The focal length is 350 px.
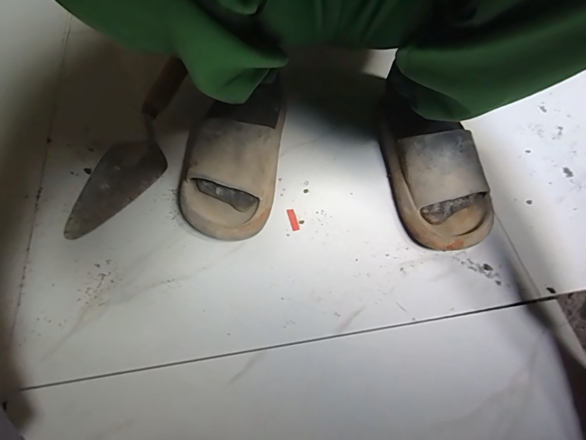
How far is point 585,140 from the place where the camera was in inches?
22.65

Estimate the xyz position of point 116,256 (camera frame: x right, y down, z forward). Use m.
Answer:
(-0.219, 0.045, 0.437)

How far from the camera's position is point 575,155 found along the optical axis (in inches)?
21.99

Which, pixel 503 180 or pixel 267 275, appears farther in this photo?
pixel 503 180

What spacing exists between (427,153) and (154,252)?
0.37 metres

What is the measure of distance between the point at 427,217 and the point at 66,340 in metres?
0.45

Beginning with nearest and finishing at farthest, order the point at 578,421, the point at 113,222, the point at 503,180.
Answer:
the point at 578,421 < the point at 113,222 < the point at 503,180

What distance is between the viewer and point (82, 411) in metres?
0.35

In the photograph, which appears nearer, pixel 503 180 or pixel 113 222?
pixel 113 222

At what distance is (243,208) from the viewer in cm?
44.8

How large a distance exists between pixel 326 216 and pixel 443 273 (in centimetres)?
16.6

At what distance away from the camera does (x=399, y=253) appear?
0.46 metres

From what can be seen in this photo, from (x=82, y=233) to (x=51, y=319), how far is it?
0.11 m

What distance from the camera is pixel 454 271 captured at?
17.83 inches

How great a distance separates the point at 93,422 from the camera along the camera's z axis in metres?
0.34

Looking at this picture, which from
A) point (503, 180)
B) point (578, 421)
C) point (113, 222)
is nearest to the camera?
point (578, 421)

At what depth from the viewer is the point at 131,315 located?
401mm

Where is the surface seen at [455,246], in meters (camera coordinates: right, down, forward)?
(0.200, 0.032, 0.436)

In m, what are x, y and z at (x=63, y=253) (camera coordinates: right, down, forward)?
(-0.283, 0.041, 0.436)

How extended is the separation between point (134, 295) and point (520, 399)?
17.21 inches

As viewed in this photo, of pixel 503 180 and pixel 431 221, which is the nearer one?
pixel 431 221

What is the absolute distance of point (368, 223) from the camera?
0.48 m

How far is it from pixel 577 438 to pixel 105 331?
0.51 metres
